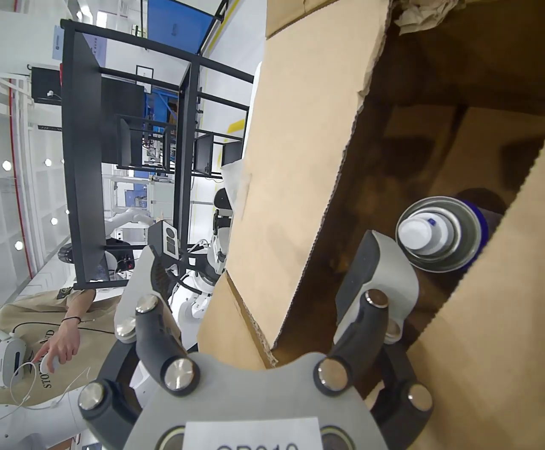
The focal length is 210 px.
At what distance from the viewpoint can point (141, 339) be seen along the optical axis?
0.230 ft

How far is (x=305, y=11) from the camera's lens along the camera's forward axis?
0.389ft

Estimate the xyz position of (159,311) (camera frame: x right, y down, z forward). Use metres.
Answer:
(-0.039, 0.032, 0.079)

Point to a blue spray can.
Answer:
[440, 238]

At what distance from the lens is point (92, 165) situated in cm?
73.3

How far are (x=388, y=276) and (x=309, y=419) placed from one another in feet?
0.184

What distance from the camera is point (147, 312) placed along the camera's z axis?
0.253 feet

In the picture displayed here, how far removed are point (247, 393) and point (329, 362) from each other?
2.6cm

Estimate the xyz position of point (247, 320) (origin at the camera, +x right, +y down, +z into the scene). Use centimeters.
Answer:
(-1.5, 9.2, 20.5)

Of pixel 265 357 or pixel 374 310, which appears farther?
pixel 265 357

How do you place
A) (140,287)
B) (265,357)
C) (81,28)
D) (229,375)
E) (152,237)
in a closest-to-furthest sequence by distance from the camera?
(229,375), (140,287), (265,357), (152,237), (81,28)

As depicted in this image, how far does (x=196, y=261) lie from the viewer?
37.4 centimetres

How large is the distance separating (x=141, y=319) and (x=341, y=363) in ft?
0.227

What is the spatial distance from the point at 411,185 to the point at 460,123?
0.069m

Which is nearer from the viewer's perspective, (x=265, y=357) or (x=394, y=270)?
(x=394, y=270)

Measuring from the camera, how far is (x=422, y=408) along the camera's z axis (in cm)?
6.2

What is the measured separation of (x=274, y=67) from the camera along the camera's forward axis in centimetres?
15.9

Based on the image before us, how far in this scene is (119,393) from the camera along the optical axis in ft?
0.221
